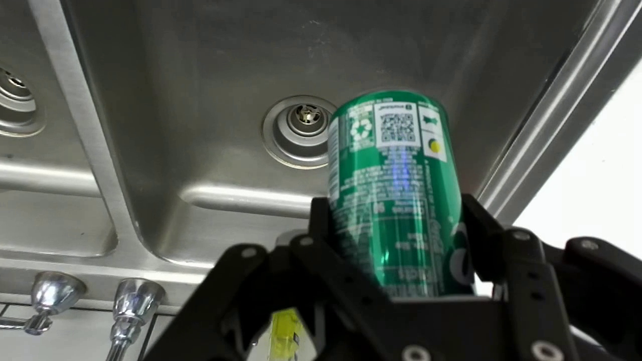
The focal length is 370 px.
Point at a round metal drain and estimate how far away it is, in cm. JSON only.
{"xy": [297, 117], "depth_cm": 51.8}
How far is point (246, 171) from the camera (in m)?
0.52
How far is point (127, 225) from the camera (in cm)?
40.8
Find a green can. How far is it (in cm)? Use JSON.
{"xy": [395, 197], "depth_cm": 13.5}
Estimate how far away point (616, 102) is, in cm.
29.2
